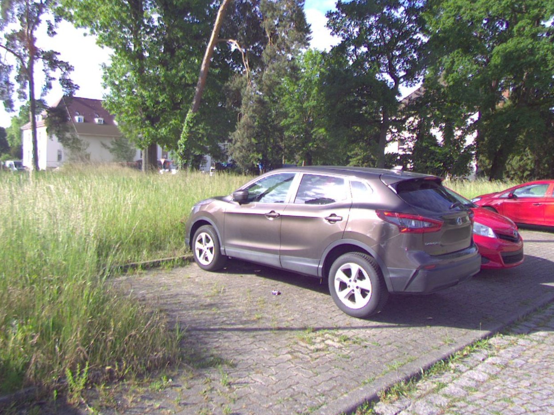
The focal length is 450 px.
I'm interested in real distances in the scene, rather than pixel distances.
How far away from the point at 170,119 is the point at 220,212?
2646 centimetres

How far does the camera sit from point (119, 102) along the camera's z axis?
31679mm

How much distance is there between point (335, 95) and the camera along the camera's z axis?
36645mm

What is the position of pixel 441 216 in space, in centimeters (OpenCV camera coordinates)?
(165, 8, 471)

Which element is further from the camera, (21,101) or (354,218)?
(21,101)

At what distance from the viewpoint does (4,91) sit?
130 feet

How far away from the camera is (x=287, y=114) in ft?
192

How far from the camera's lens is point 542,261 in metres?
8.71

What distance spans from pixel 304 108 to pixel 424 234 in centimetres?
5352

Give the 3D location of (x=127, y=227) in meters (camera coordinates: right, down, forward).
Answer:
(-2.53, 0.33, 7.43)

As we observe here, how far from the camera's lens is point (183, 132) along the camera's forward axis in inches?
1149

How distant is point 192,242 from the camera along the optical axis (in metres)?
7.13

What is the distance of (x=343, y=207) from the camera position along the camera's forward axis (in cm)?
512

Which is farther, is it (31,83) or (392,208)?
(31,83)

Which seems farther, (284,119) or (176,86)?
(284,119)

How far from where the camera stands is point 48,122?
39.6 meters

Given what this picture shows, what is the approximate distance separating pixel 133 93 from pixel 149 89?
15.3ft

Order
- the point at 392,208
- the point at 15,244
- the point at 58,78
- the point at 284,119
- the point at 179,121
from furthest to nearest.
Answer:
1. the point at 284,119
2. the point at 58,78
3. the point at 179,121
4. the point at 392,208
5. the point at 15,244

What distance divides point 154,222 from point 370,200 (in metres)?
4.55

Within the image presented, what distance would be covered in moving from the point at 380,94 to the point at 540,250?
918 inches

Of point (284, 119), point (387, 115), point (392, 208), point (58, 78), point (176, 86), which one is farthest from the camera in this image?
point (284, 119)

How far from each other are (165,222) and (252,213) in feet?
9.02

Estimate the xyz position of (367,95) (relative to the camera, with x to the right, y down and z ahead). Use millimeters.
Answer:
(7278, -8806, 36883)
